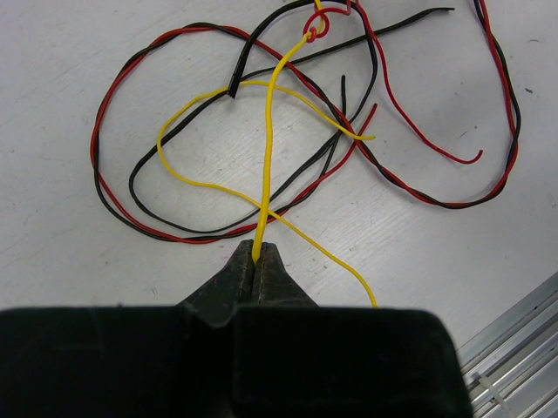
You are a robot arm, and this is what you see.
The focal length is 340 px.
Query: Compute the depth of the spot at [479, 383] in camera coordinates.
A) 6.8 inches
B) 38.2 inches
C) 21.5 inches
D) 12.1 inches
Result: D) 12.1 inches
Query: Are the camera and the spot at [262, 68] separated by more than 22 inches?
A) No
B) Yes
Result: A) No
Query: What's the distance from my viewpoint to the spot at [188, 145]?
A) 11.2 inches
B) 16.8 inches
Result: A) 11.2 inches
Query: Give an estimate of the distance between the spot at [300, 218] and the spot at [349, 199].
A) 3.5 inches
B) 6.8 inches
C) 1.8 inches
D) 0.9 inches
Result: C) 1.8 inches
Query: What is the distance between the camera and the spot at [349, 199]?
A) 16.9 inches
B) 24.4 inches
C) 35.4 inches
D) 11.7 inches
Result: D) 11.7 inches
Query: If I'm looking through this camera, how far away is the spot at [498, 276]?
A) 12.2 inches
B) 22.7 inches
C) 42.5 inches
Result: A) 12.2 inches
